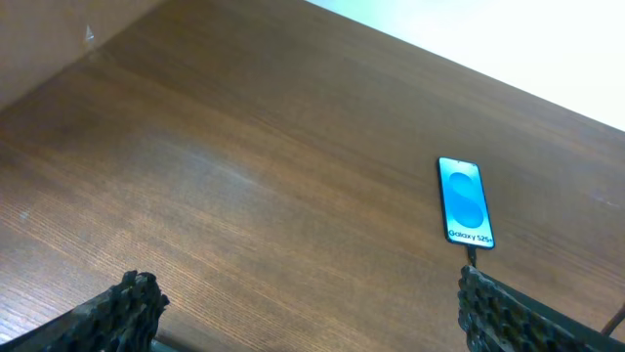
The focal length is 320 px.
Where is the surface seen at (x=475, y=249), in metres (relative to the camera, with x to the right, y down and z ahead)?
(0.244, 0.109, 0.473)

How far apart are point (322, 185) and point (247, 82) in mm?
243

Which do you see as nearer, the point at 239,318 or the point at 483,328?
the point at 483,328

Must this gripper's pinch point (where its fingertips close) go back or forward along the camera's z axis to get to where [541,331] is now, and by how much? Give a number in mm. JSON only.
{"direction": "back", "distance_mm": 32}

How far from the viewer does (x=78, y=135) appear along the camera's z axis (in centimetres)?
45.2

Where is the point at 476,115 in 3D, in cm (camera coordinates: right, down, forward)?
(33.6, -12.6, 64.9)

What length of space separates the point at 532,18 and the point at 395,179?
1.505ft

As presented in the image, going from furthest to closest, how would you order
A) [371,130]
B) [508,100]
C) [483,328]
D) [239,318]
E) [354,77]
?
[508,100], [354,77], [371,130], [239,318], [483,328]

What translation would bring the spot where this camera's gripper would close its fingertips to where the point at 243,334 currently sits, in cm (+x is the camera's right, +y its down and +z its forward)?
(-7.7, 14.4, 26.1)

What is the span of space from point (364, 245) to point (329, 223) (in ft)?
0.190

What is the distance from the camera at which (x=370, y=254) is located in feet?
1.436

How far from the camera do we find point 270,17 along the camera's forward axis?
698 millimetres

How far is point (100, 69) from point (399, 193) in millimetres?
535

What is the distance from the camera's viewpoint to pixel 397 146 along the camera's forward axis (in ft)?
1.835

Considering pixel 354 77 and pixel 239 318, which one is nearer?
pixel 239 318

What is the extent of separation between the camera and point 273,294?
387mm

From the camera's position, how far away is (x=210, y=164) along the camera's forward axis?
1.531 feet

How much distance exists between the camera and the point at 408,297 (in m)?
0.415

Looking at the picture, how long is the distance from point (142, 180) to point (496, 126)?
65.5cm

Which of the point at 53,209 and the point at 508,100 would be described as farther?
the point at 508,100

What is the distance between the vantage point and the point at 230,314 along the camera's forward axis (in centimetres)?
36.6

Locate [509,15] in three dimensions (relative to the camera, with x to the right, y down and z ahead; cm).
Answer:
(40.2, -33.1, 64.1)

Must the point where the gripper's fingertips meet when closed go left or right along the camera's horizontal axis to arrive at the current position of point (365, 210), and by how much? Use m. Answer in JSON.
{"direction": "right", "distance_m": 0.080}

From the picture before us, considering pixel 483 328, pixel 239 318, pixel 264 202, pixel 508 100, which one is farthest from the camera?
pixel 508 100

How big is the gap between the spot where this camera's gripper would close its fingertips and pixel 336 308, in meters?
0.323

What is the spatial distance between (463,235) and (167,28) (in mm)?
648

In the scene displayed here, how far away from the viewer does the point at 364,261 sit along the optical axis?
0.431 metres
